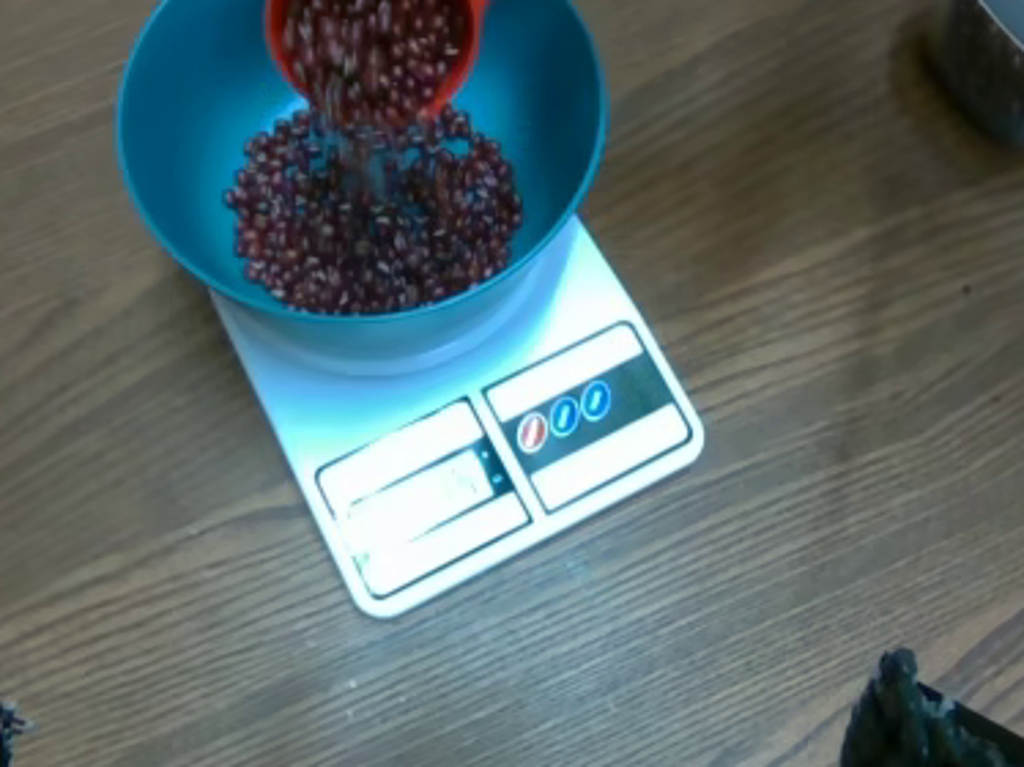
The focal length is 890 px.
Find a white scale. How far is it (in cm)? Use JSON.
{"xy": [464, 445], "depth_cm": 34.8}
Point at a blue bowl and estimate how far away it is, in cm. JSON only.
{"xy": [206, 94], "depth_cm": 34.5}
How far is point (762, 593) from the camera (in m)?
0.346
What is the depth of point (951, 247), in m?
0.394
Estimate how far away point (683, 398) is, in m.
0.355
